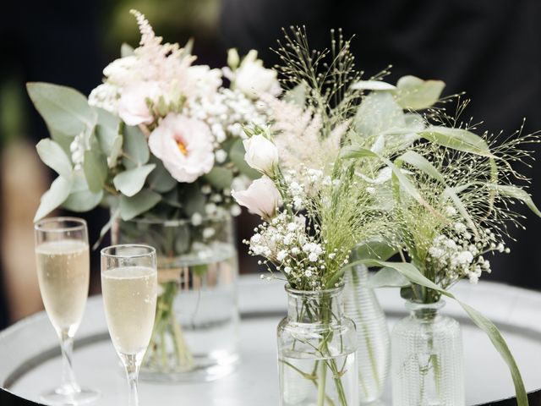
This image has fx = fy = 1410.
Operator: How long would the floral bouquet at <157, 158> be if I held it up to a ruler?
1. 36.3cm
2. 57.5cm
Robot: 1
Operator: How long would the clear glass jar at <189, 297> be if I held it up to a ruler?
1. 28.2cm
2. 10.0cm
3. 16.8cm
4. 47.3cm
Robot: 3
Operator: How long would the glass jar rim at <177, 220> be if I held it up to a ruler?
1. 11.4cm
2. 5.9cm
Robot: 1
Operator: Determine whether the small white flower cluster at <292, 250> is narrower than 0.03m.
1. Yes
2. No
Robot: 2
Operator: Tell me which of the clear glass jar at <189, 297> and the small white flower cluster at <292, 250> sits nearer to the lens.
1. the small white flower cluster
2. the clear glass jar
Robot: 1
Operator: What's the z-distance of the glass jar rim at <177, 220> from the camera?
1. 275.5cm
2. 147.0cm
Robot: 2
